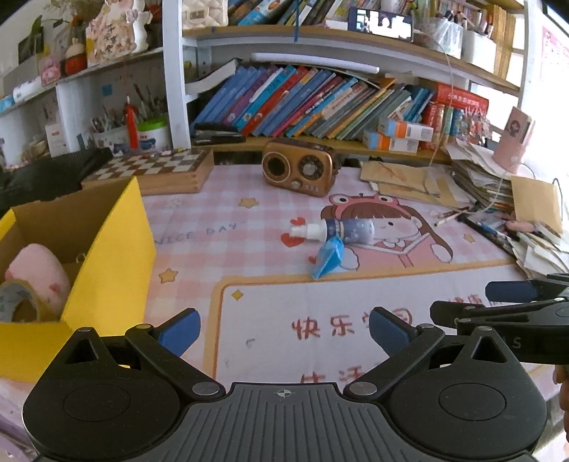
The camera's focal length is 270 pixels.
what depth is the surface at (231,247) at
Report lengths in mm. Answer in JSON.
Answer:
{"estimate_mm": 366}
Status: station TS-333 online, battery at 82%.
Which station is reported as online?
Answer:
TS-333
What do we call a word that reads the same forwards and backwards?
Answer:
A word that reads the same both ways is called a palindrome.
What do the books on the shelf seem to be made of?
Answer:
Paper and card
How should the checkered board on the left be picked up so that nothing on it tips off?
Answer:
Keep it level
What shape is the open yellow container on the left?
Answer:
It is a box with straight sides and an open top.
